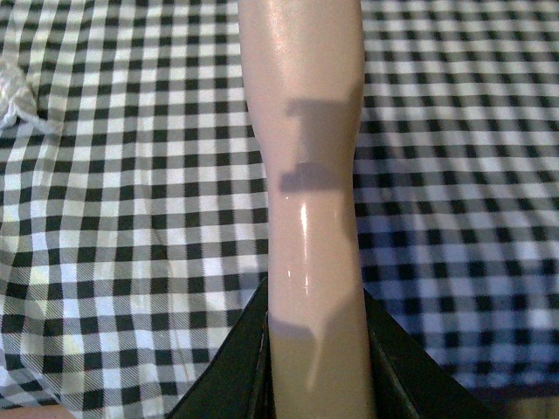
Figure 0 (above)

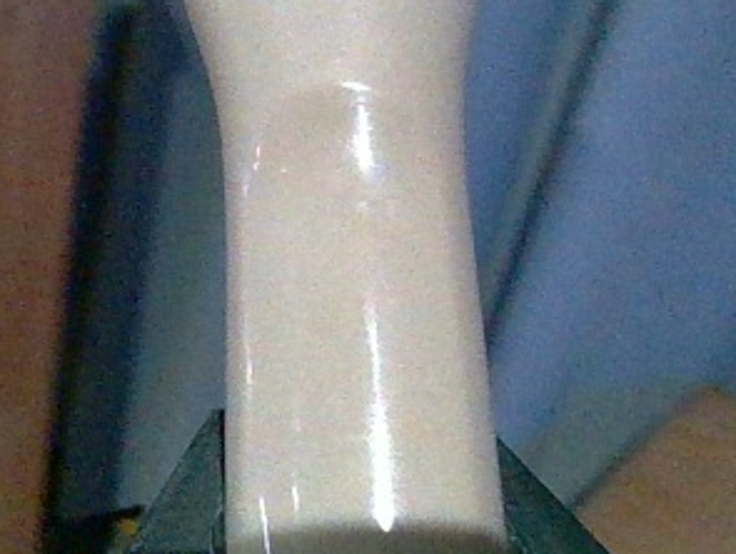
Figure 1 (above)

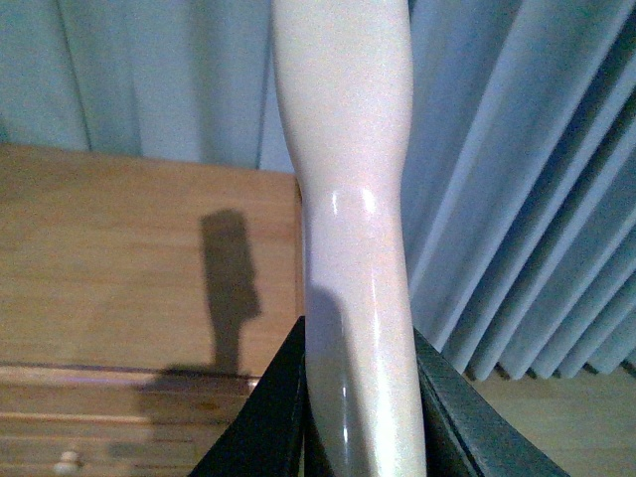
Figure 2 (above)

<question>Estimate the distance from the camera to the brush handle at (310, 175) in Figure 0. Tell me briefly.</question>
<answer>8.4 centimetres, roughly.</answer>
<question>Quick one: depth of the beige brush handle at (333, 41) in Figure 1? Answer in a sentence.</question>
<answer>The camera is 8.8 centimetres from the beige brush handle at (333, 41) in Figure 1.</answer>
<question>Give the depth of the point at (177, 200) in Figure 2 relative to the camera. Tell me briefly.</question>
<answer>I'd estimate 57.9 centimetres.</answer>
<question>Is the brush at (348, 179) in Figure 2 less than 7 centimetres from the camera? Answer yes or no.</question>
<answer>no</answer>
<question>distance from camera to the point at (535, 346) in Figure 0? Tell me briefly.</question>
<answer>It's 19.4 centimetres away.</answer>
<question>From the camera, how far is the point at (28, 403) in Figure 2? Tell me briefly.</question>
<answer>I'd estimate 32.8 centimetres.</answer>
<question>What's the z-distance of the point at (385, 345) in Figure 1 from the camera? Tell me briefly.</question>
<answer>Close to 7.9 centimetres.</answer>
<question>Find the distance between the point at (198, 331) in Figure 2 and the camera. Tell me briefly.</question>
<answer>Maybe 40.6 centimetres.</answer>
